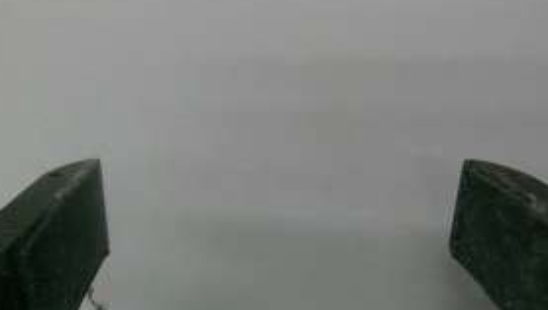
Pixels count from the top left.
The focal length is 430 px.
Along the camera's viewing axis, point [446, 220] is 11.8cm out.
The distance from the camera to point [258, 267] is 11.9cm.
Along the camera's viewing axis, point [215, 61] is 15.8cm out.
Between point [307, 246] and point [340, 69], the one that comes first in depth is point [307, 246].
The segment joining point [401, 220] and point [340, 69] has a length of 5.6cm.
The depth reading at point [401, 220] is 12.0cm.
